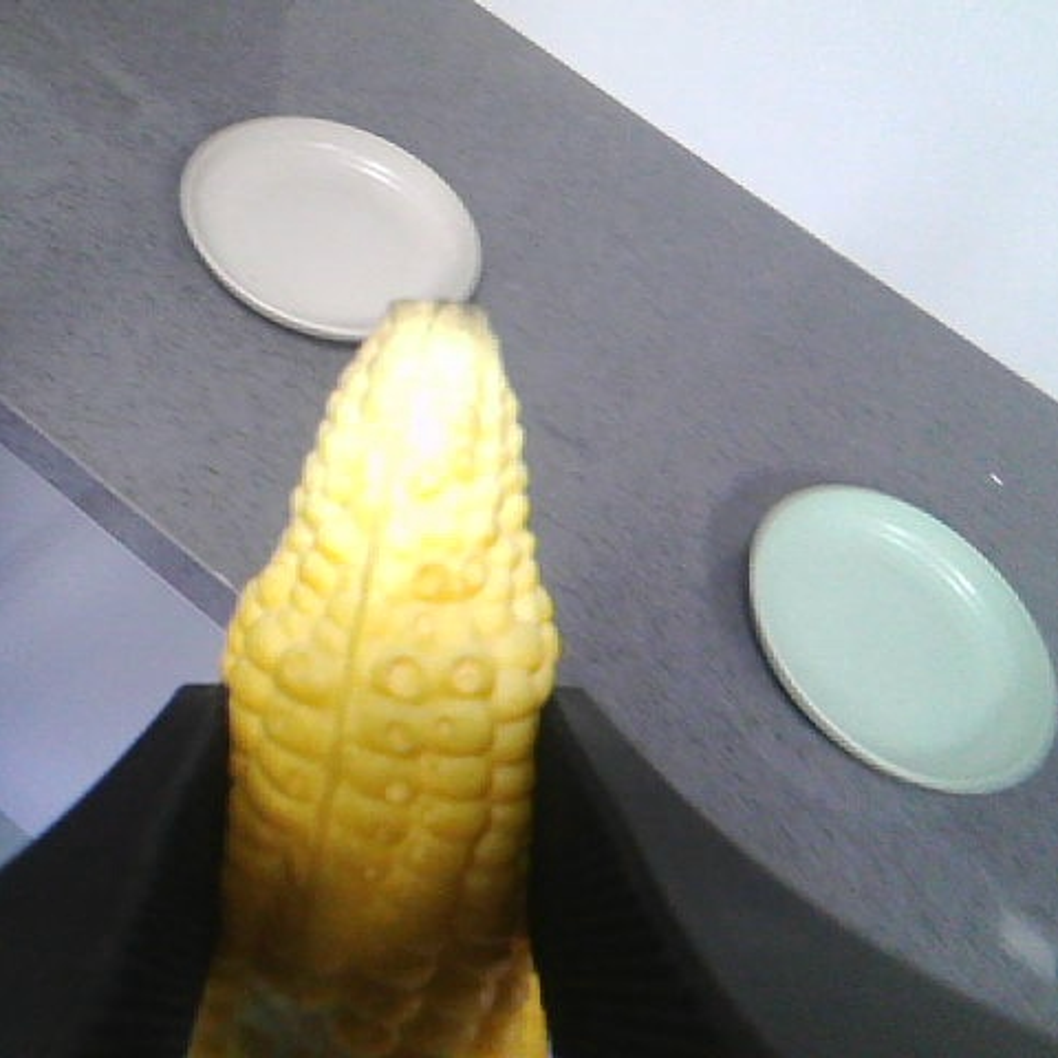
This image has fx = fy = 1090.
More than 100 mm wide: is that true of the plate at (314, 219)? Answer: yes
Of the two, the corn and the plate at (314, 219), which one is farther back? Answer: the plate
